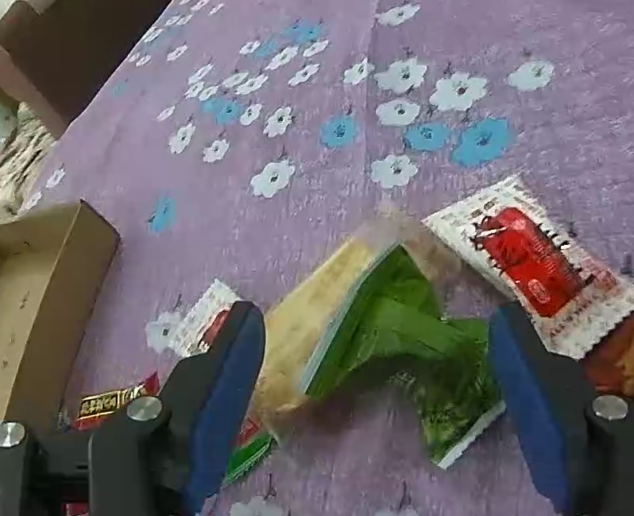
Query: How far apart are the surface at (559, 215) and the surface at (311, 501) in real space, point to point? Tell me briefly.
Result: approx 129 mm
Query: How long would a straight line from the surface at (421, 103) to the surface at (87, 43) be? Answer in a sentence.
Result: It comes to 1383 mm.
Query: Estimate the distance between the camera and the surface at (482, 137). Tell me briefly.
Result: 188 mm from the camera.
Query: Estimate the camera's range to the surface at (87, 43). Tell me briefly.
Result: Looks like 1244 mm.
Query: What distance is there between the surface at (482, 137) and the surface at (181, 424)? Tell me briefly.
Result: Around 161 mm, point to point.
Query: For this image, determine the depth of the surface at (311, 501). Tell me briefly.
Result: About 151 mm from the camera.
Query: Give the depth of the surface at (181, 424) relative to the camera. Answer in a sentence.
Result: The depth is 80 mm.
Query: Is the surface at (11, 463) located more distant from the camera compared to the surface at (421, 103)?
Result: No
